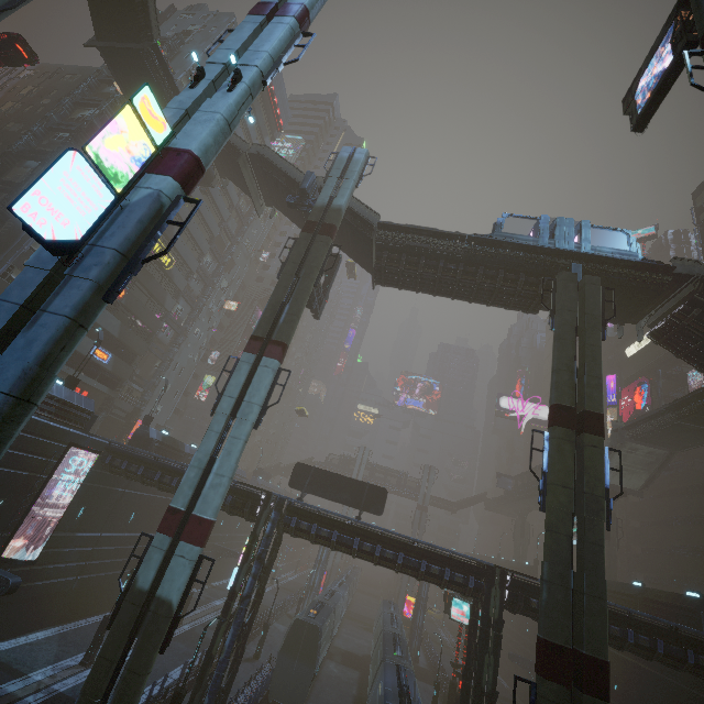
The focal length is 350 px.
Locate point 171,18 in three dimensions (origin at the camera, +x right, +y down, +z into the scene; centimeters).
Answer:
(-2223, -4102, 4325)

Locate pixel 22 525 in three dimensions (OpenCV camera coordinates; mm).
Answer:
(-19143, 10067, 20453)

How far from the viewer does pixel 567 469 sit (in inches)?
585

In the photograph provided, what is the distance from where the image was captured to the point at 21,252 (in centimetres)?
2631

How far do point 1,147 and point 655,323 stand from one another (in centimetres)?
5641

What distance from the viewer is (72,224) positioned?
24.8 ft

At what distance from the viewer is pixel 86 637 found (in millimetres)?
24094

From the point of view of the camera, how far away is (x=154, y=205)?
872cm

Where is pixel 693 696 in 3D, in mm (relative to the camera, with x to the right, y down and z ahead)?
(19785, 19976, 20391)

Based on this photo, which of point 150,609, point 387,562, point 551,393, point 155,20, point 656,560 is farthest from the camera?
point 656,560

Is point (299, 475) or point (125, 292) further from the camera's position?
point (125, 292)

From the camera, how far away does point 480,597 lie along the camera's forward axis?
66.8 ft

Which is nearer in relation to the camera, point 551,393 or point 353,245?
point 551,393

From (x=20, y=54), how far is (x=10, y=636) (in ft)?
125

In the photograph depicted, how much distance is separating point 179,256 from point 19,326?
124 feet

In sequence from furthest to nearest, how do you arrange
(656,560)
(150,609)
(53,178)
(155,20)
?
(656,560)
(155,20)
(150,609)
(53,178)

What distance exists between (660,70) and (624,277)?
10719 millimetres

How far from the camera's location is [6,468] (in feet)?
62.0

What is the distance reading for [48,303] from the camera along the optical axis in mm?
7465

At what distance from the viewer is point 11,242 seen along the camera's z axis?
26500mm

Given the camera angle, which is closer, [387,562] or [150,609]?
[150,609]

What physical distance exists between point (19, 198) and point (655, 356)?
65.0 m

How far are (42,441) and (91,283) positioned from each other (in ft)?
61.5
